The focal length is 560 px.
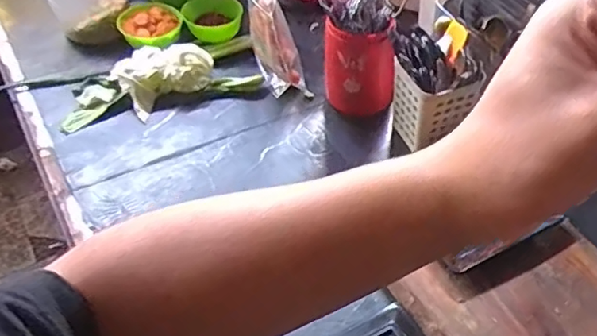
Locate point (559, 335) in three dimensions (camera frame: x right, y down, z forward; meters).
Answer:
(0.325, 0.209, 0.649)

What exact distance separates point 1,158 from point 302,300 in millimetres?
2171

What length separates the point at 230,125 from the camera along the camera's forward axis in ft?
3.235

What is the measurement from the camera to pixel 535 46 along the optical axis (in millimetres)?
220

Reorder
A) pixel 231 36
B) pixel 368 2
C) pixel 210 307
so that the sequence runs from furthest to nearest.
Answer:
1. pixel 231 36
2. pixel 368 2
3. pixel 210 307

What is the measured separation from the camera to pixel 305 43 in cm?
116.5

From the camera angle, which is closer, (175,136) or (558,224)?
(558,224)

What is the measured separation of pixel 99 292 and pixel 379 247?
162 millimetres

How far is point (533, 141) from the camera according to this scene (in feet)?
0.696

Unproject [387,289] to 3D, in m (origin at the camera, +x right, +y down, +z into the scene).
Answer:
(0.118, 0.160, 0.718)

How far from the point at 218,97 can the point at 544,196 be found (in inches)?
33.34

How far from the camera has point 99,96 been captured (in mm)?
1015

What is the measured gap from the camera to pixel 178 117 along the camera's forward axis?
0.985m

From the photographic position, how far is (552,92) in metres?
0.209

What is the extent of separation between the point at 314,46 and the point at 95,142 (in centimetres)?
44.0

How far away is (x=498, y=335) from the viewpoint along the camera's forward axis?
65.7cm

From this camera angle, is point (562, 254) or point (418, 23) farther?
point (418, 23)

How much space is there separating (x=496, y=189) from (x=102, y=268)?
0.213 m

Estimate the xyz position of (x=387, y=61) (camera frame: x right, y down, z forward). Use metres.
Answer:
(0.145, -0.171, 0.905)

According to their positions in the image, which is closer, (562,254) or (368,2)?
(562,254)

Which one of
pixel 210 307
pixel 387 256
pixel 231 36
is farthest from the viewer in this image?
pixel 231 36

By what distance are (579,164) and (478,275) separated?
535 millimetres

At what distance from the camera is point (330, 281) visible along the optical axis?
29.1 centimetres
